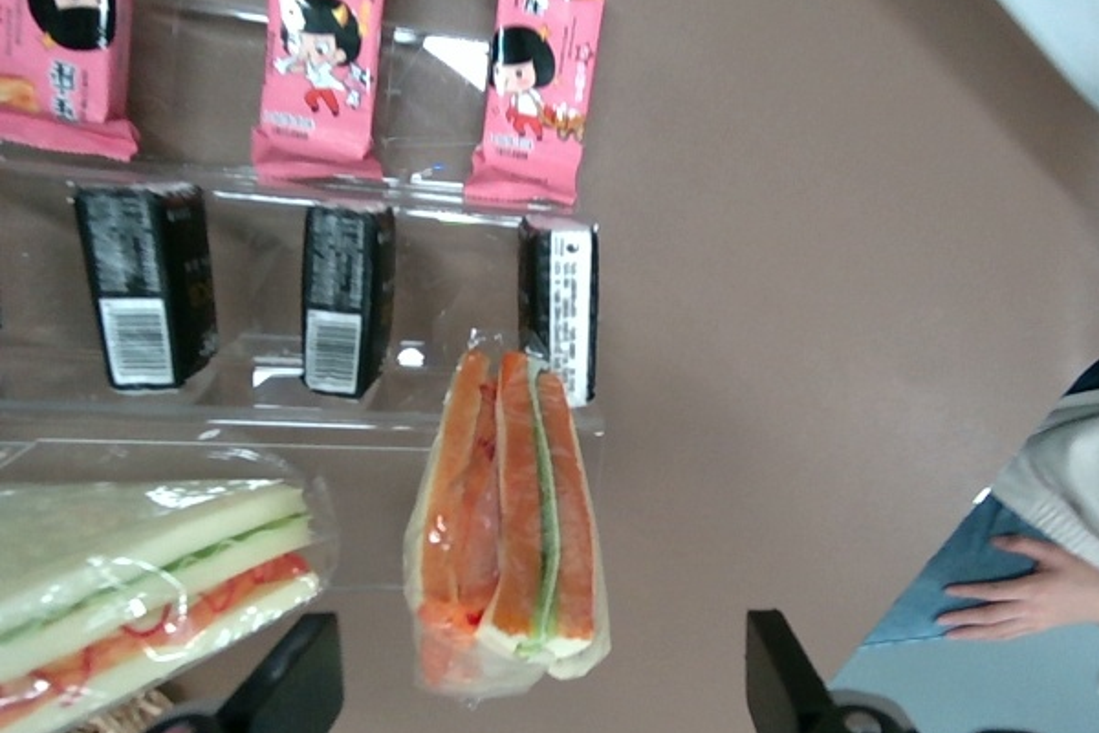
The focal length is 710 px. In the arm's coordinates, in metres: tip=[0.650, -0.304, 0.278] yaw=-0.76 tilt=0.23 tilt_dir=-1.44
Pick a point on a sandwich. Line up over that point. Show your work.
Sandwich: pixel (511, 514)
Spot straight below the gripper: (524, 496)
Offset right in the image ≈ -0.004 m
Offset up in the image ≈ -0.004 m
Image right, in the arm's axes = (cos(yaw), sin(yaw)) = (cos(-0.76), sin(-0.76)) = (0.725, -0.689)
Image up, in the arm's axes = (-sin(yaw), cos(yaw)) = (0.689, 0.725)
Move = offset right * image right + offset up * image up = -0.004 * (0.725, -0.689) + (-0.004) * (0.689, 0.725) = (-0.006, 0.000) m
Goal = tip + move = (0.650, -0.304) + (-0.006, 0.000) = (0.644, -0.304) m
Length of the move = sqrt((-0.006)^2 + 0.000^2) = 0.006 m
Lined up to begin with (within 0.02 m)? 0.006 < 0.02, so yes
